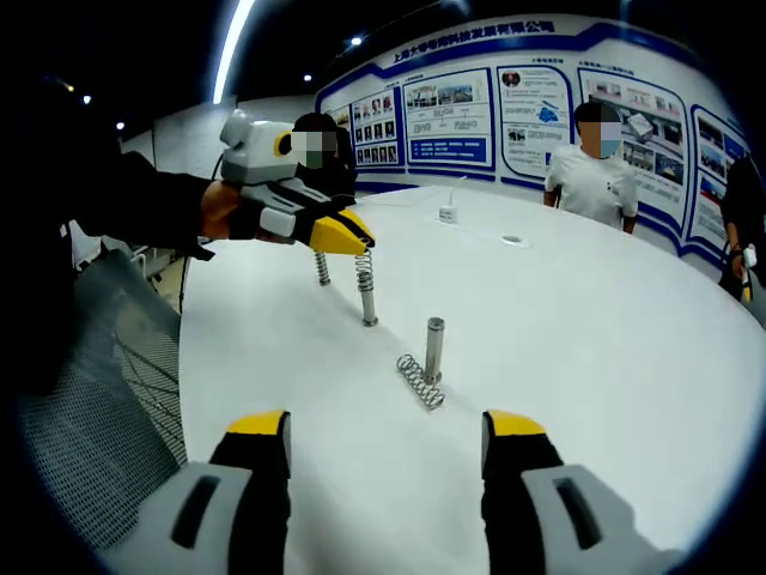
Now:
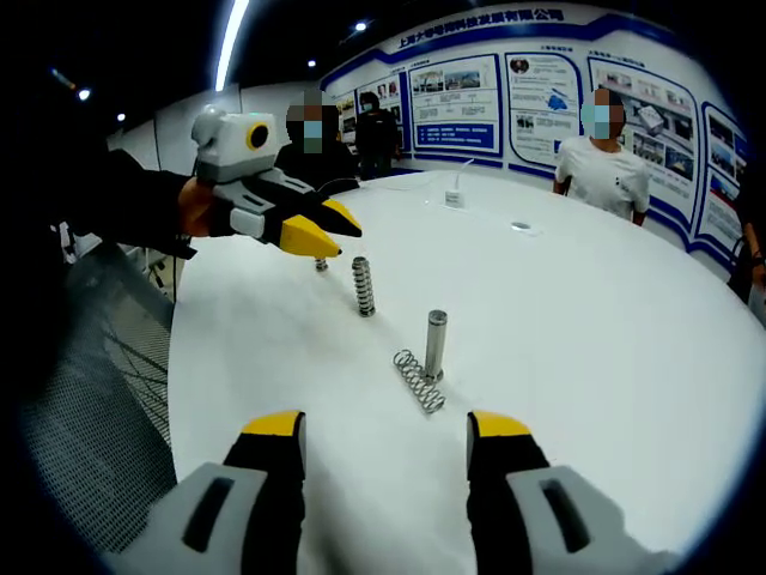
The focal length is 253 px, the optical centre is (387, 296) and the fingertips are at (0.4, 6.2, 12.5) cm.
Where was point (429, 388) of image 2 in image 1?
[429, 387]
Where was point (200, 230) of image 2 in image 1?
[220, 232]
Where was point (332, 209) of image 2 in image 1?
[347, 217]
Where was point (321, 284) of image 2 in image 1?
[324, 296]
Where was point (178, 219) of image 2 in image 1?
[199, 221]
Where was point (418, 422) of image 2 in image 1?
[419, 421]
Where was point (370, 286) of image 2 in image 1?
[372, 299]
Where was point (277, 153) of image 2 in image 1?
[296, 163]
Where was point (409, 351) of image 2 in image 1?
[411, 355]
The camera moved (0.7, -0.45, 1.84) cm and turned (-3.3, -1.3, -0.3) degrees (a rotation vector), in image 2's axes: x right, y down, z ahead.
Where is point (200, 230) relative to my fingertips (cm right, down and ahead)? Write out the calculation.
Match in image 1: (220, 232)
Lens distortion: too large to triangulate
Estimated depth ~ 21.2 cm
Right of the camera ~ -20.2 cm
Down from the camera ~ -7.1 cm
From the fingertips = (right, down, depth) - fingertips = (-20.2, -7.1, 21.2) - (0.4, 6.2, 12.5) = (-20.6, -13.3, 8.7) cm
If I closed now, would that point be between the fingertips? no
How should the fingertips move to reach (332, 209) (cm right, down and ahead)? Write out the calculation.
Match in image 1: (347, 217)
Lens distortion: too large to triangulate
Estimated depth ~ 21.2 cm
Right of the camera ~ -4.9 cm
Down from the camera ~ -7.7 cm
From the fingertips = (right, down, depth) - fingertips = (-4.9, -7.7, 21.2) - (0.4, 6.2, 12.5) = (-5.3, -13.9, 8.7) cm
If I closed now, would that point be between the fingertips? no
